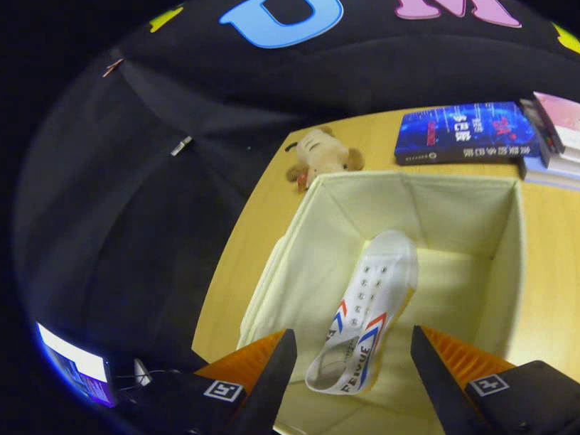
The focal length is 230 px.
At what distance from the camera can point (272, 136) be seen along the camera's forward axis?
91.7cm

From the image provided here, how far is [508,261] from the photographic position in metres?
0.120

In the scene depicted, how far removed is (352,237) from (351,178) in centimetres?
10.8

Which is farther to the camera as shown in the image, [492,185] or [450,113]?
[450,113]

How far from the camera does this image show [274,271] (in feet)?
0.667

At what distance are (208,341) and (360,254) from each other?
0.431 metres

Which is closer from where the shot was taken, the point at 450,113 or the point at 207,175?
the point at 450,113

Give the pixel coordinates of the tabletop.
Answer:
(568, 260)

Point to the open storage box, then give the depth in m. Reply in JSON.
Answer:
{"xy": [512, 260], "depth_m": 0.108}

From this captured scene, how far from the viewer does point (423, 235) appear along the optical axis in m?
0.245

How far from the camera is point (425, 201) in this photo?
185 millimetres

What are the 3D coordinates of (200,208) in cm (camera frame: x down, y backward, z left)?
(-5.2, -98.8, 40.1)

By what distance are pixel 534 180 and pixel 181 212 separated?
110.9 cm

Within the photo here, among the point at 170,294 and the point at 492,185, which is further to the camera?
the point at 170,294

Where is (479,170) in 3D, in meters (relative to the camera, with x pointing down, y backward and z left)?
(-0.108, -0.303, -0.320)

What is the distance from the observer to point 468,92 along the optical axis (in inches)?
16.30

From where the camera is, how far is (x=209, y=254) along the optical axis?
3.243 feet

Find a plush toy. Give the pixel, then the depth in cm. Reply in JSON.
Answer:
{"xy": [323, 156], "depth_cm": 48.2}

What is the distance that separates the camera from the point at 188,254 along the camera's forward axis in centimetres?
92.2

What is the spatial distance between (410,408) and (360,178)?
0.313 metres
